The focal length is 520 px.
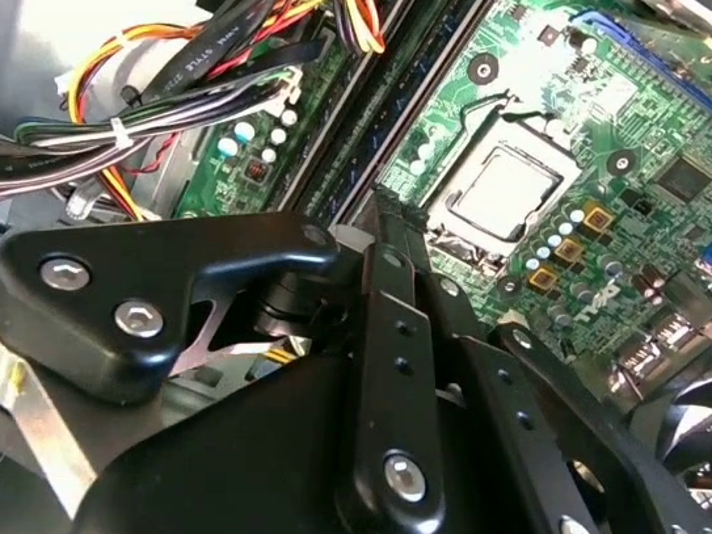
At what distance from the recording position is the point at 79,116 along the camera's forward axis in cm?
19.4

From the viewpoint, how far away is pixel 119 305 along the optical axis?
0.237 ft

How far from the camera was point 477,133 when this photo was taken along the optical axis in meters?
0.209

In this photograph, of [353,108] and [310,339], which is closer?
[310,339]

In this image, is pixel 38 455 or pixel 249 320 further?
pixel 249 320

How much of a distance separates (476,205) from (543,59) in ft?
0.205

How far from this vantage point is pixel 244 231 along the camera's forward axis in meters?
0.103

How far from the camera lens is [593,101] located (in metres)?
0.205

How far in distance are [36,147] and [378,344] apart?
0.115m

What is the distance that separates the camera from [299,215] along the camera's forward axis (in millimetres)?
119

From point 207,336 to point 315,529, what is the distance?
0.157 feet

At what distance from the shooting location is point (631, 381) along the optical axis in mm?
277

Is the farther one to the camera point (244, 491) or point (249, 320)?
point (249, 320)

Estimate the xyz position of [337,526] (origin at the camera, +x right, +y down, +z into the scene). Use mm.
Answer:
(-2, 30, 61)

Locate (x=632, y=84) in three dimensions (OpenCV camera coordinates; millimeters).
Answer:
(108, -71, 201)

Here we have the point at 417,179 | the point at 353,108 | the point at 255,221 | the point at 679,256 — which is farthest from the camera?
the point at 679,256

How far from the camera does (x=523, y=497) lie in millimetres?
69

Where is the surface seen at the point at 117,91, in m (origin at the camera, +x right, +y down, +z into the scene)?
(-0.100, -0.073, 0.213)

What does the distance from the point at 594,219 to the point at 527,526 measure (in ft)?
0.623

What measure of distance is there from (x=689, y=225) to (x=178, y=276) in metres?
0.239

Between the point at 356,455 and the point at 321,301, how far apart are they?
51 millimetres

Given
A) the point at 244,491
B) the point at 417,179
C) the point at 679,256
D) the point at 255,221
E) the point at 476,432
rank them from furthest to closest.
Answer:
the point at 679,256 > the point at 417,179 > the point at 255,221 > the point at 476,432 > the point at 244,491

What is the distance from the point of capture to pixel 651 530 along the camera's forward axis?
80 mm
